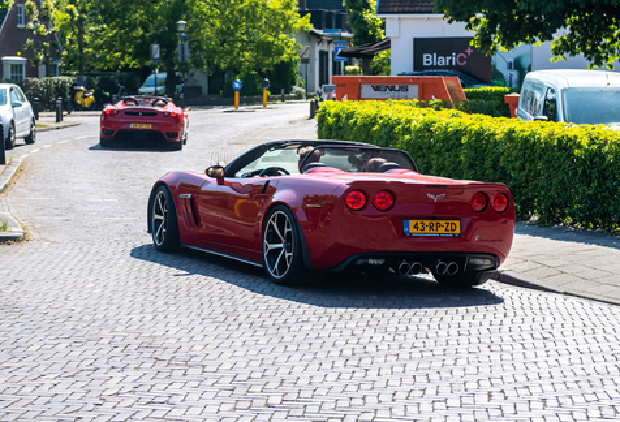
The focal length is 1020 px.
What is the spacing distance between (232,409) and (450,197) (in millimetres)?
3522

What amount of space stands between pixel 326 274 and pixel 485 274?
1322 millimetres

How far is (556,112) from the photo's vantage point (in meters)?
16.4

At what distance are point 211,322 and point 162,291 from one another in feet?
4.38

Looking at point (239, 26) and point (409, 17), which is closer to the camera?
point (409, 17)

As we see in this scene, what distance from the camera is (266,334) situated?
6495mm

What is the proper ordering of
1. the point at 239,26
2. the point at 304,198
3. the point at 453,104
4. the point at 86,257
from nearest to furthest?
the point at 304,198, the point at 86,257, the point at 453,104, the point at 239,26

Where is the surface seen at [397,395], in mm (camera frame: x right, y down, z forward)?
(439, 921, 5078)

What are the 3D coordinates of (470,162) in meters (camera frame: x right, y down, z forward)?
(2.12, -0.64, 13.38)

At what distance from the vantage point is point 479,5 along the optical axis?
75.9 ft

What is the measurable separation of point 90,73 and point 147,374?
5235cm

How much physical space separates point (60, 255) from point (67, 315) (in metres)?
3.03

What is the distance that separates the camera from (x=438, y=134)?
14.1 meters

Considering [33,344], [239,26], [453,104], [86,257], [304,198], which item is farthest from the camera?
[239,26]

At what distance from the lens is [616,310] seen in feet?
24.8

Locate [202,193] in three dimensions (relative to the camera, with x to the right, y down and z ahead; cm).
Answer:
(-100, -16, 947)

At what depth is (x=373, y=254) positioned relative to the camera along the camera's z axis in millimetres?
7690

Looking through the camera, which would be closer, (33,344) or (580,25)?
(33,344)

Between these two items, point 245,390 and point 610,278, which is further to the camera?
point 610,278

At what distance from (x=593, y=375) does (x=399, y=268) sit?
243 centimetres

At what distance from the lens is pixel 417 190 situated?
773cm

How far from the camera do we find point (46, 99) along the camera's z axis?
48.1m

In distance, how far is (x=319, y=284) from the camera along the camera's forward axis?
8.35 metres
